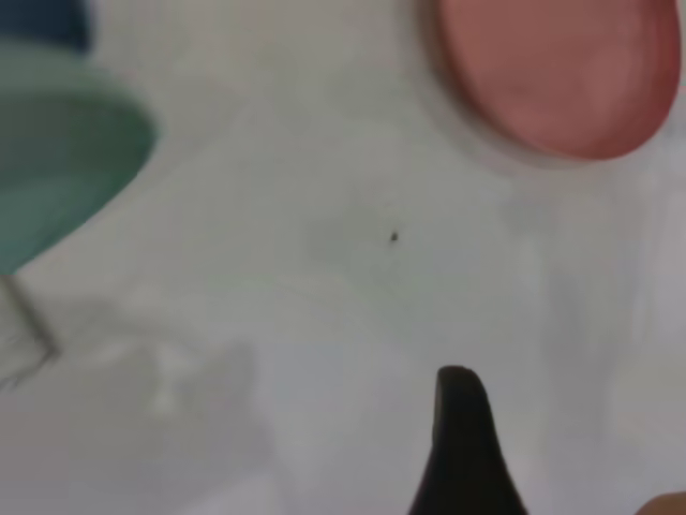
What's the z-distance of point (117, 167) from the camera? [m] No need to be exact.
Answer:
0.24 m
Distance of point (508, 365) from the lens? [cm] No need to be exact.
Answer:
40 cm
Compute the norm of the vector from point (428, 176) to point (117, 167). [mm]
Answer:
199 mm
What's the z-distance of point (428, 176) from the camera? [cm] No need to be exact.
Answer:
39 cm
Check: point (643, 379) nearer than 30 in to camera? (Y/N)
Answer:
Y
